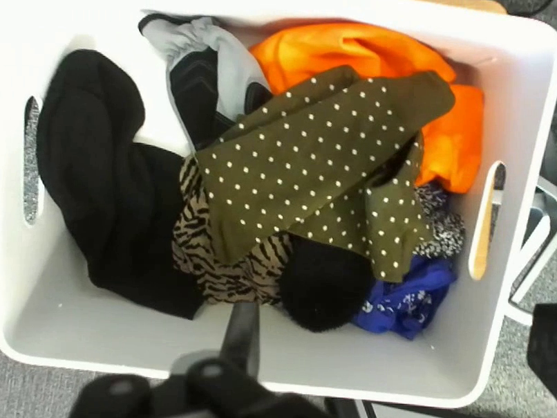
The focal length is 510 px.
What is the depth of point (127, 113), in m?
0.451
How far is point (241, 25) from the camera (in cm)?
44.3
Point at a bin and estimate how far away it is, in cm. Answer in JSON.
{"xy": [66, 324], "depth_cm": 43.1}
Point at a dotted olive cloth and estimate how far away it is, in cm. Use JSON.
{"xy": [294, 172], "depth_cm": 41.1}
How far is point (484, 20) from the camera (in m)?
0.342
